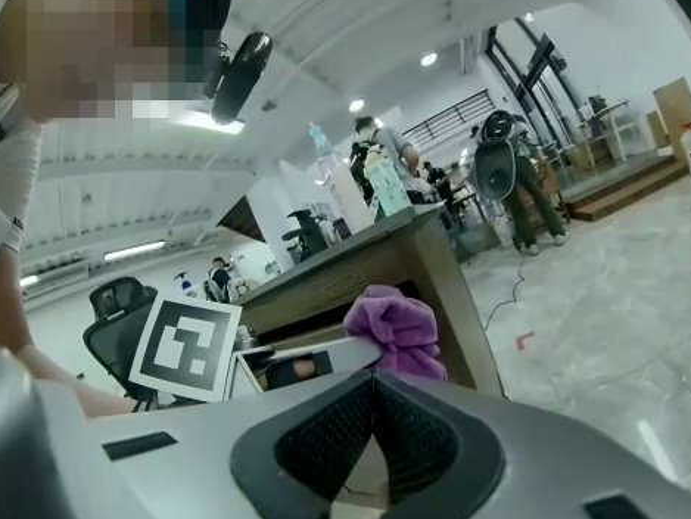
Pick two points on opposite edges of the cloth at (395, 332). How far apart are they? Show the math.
Real size ≈ 9.1 cm
Endpoints: (350, 309), (439, 354)
Size in pixels = √((439 - 350)² + (354 - 309)²) = 100 px
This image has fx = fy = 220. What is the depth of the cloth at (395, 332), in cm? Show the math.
Depth = focal length × real size / size in pixels = 220 × 9.1 / 100 = 20.0 cm
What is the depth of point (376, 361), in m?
0.18
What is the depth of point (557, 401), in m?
0.55
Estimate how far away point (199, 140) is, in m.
2.17
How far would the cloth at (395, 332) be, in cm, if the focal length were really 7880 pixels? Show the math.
Depth = focal length × real size / size in pixels = 7880 × 9.1 / 100 = 717.1 cm
